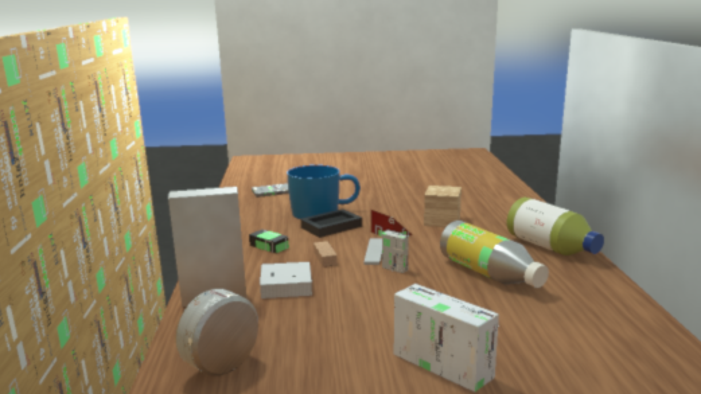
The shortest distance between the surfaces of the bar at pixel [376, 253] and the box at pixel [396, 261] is 0.9cm.
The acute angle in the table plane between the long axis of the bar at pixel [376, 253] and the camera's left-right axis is 83 degrees.
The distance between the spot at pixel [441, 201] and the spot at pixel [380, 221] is 11.1cm.
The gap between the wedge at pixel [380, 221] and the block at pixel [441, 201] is 4.3cm.
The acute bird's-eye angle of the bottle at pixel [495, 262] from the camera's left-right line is 57 degrees.
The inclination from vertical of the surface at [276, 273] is 89 degrees.
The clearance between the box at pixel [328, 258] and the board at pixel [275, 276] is 3.0cm.
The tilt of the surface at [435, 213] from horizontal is 90 degrees.
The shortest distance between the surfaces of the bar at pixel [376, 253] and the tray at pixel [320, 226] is 6.3cm.
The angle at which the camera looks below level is 17 degrees.
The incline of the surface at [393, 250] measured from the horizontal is 90 degrees.
